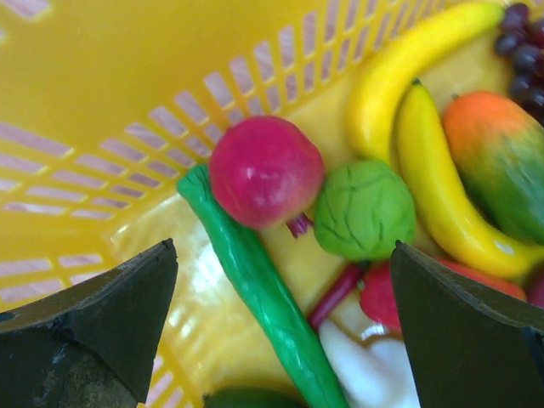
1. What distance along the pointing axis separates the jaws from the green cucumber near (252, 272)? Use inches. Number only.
1.7
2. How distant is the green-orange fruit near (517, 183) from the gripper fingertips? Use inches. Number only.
6.8
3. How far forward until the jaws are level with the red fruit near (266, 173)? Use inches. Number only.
2.7
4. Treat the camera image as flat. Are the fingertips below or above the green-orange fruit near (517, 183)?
below
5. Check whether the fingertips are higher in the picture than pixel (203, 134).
no
